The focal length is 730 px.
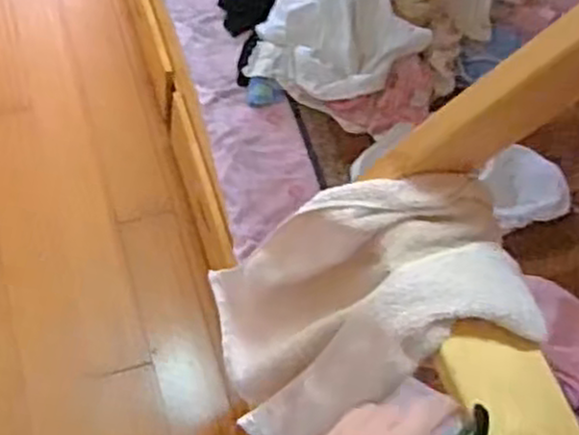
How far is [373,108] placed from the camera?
1.309m

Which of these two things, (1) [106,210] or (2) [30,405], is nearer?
(2) [30,405]

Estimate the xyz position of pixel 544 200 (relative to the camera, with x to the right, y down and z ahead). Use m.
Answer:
(0.420, -0.032, 1.287)

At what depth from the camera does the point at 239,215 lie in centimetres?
124.2

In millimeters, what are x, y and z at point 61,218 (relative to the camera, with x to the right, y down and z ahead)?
(-454, 4, 1413)

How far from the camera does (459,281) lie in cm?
56.5

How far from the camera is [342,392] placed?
25.74 inches

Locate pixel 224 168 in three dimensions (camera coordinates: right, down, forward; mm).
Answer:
(-115, -86, 1280)

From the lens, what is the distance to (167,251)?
1503mm

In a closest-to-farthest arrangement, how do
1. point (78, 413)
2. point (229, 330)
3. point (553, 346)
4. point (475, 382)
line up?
point (475, 382)
point (229, 330)
point (553, 346)
point (78, 413)

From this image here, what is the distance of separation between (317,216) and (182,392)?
0.862 meters

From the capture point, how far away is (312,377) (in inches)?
27.43

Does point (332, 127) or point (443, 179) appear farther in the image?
point (332, 127)

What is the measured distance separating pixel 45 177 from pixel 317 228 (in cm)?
97.1

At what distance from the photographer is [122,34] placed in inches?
64.15

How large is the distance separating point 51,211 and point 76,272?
0.135 meters

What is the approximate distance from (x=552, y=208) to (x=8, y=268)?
982mm

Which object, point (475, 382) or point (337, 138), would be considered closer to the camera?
point (475, 382)

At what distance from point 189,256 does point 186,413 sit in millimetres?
317

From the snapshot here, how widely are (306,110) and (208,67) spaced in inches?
8.00

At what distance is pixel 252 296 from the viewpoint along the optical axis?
2.521ft

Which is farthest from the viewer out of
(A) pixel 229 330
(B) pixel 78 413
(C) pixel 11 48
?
(C) pixel 11 48

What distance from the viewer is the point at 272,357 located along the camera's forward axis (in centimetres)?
75.4
